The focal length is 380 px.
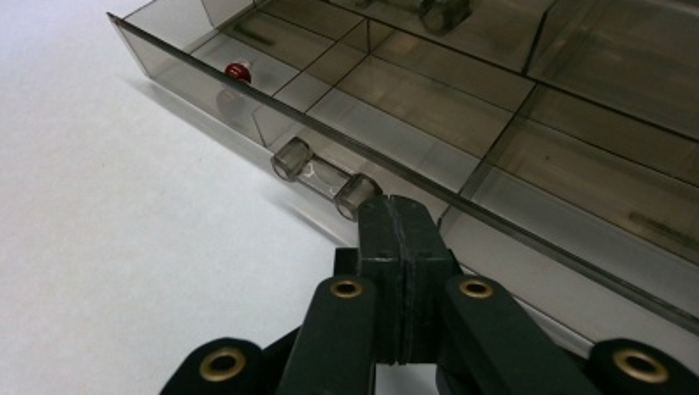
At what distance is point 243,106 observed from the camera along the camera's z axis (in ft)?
0.396

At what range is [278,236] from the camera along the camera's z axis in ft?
0.409

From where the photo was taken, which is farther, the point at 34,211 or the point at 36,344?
the point at 34,211

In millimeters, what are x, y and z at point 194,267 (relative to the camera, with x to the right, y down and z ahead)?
(-49, 22, 121)

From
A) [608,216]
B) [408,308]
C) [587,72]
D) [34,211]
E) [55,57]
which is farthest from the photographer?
[55,57]

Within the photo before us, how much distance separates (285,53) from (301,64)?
0.035 ft

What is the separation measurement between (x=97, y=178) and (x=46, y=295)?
0.152 feet

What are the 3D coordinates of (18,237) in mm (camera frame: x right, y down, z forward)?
(-115, 14, 134)

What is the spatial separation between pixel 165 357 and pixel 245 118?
0.251 feet

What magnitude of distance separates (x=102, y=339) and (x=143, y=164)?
0.218 feet

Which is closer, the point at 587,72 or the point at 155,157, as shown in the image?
the point at 587,72

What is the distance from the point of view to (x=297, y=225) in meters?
0.126

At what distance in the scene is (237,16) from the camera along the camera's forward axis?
0.182 metres

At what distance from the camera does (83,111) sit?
16.9cm

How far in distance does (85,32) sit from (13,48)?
0.037 metres

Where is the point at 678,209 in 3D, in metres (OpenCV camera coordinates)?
(0.094, 0.004, 0.106)

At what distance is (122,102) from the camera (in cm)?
17.0

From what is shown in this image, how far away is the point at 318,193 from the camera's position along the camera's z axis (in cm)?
12.6

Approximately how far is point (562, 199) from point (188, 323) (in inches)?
4.78

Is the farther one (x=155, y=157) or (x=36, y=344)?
(x=155, y=157)

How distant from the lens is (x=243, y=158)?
145 mm

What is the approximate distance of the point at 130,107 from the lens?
0.168 m

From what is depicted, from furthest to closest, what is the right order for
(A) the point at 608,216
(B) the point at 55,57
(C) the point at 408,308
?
(B) the point at 55,57 > (A) the point at 608,216 > (C) the point at 408,308
